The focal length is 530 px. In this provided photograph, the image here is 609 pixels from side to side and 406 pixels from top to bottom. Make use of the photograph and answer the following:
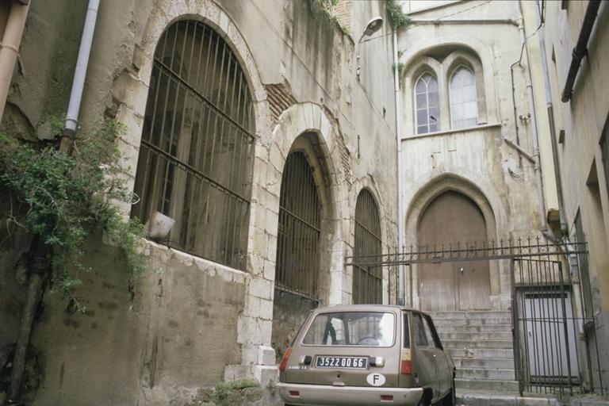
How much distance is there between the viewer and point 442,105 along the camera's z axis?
15.8m

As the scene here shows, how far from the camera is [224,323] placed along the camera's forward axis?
6367 millimetres

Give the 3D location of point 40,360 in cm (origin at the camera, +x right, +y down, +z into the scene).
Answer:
(-199, 119, 397)

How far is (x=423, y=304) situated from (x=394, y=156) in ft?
13.8

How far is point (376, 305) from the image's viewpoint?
544cm

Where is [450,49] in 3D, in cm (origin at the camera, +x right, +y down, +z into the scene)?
(447, -472, 1616)

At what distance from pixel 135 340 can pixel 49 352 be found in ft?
3.21

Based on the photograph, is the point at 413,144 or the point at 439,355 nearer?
the point at 439,355

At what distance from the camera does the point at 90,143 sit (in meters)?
4.30

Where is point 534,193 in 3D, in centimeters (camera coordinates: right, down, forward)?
(594, -26, 1361)

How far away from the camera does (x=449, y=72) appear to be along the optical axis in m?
16.2

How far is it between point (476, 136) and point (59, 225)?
1311 cm

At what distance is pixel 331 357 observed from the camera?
5.05 meters

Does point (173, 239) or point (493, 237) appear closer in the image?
point (173, 239)

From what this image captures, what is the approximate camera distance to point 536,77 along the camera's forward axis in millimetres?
14188

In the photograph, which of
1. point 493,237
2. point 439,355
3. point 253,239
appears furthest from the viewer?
point 493,237

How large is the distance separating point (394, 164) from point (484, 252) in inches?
135

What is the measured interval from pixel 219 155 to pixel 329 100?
13.1 ft

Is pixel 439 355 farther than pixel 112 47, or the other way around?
pixel 439 355

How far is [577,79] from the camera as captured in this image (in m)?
7.31

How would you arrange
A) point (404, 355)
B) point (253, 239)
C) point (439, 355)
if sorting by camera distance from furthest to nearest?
1. point (253, 239)
2. point (439, 355)
3. point (404, 355)

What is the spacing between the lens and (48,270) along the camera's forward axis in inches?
158

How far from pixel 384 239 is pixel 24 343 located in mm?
10147
